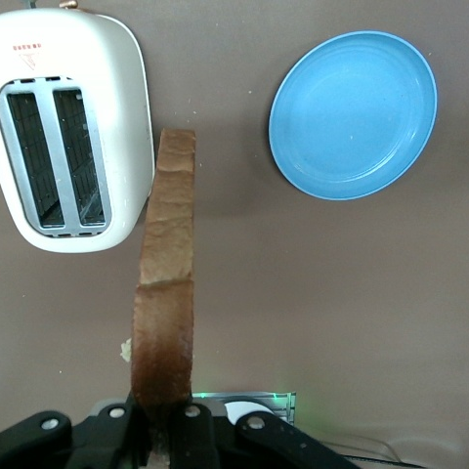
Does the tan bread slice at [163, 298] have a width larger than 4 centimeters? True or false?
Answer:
False.
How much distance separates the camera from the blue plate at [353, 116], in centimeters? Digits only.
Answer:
47.2
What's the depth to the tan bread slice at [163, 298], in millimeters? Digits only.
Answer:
121
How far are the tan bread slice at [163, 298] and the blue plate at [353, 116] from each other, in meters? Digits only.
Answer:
0.446
